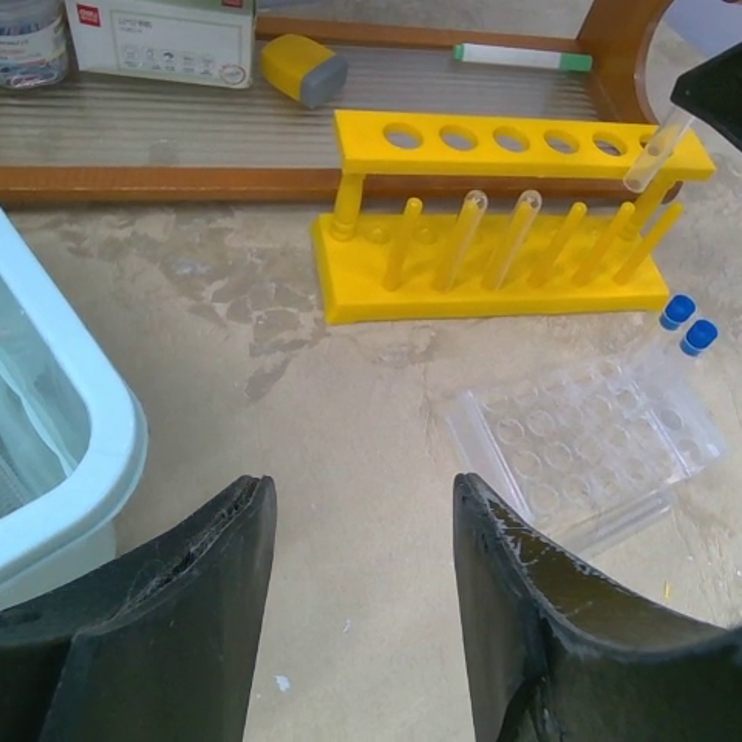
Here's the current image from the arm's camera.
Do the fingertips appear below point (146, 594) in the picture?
no

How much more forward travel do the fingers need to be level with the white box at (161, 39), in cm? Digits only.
35.7

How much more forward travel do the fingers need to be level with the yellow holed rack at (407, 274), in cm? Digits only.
23.5

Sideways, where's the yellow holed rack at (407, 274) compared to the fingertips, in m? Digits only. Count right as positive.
0.014

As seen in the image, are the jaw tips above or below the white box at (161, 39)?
below

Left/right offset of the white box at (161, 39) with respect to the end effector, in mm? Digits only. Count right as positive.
-141

